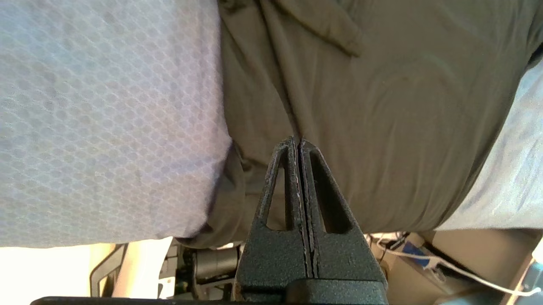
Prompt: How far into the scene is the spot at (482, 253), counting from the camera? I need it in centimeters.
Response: ~108.6 cm

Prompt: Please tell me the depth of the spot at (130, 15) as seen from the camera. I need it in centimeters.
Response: ~17.1 cm

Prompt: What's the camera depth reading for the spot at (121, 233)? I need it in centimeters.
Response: ~23.9 cm

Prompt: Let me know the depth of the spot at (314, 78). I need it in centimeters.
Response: ~24.7 cm

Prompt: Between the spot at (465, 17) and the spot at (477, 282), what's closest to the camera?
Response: The spot at (465, 17)

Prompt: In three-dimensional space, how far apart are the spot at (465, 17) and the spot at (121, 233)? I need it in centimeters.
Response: ~41.4 cm

